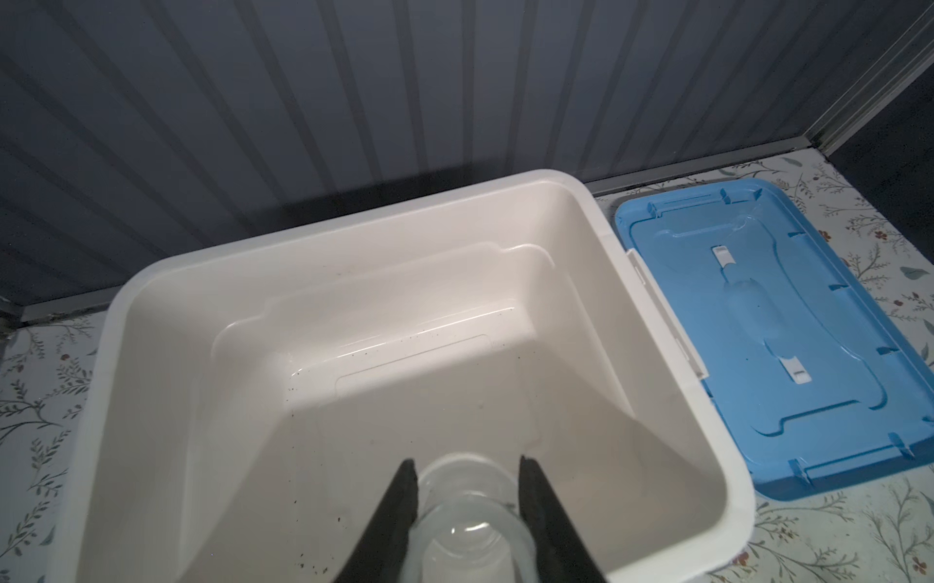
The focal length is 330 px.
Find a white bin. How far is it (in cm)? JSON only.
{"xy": [458, 320], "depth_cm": 37.2}
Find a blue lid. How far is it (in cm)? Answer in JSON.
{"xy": [818, 385], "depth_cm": 34.3}
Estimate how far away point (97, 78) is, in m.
0.252
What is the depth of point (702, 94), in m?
0.419
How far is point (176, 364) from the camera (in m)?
0.227
